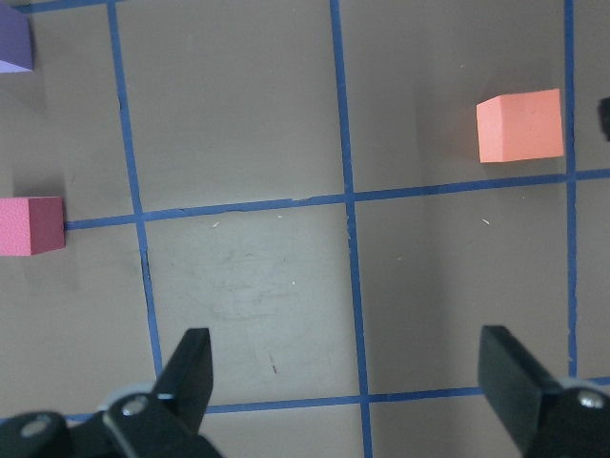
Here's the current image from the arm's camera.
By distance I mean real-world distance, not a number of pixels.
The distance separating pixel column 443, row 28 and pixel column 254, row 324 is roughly 38.5 cm.
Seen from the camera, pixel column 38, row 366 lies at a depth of 53.5 cm.
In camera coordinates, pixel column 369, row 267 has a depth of 50.3 cm.
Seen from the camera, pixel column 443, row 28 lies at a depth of 46.8 cm.
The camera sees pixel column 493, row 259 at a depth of 49.7 cm.
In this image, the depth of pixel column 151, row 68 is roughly 48.5 cm.
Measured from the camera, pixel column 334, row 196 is 49.5 cm away.
